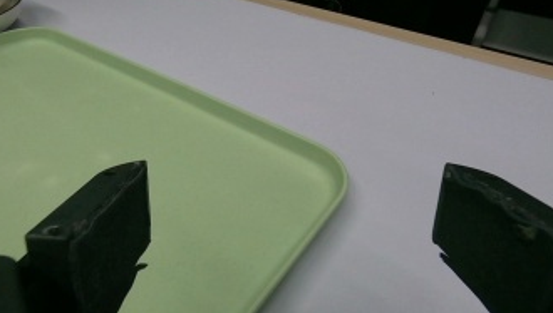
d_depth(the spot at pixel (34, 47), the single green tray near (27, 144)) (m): 0.108
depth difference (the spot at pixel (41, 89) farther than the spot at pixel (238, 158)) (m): 0.049
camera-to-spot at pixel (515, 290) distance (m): 0.073
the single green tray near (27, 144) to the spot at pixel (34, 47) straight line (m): 0.164
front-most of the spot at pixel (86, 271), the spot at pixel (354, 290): spot at pixel (86, 271)
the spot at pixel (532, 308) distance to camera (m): 0.070
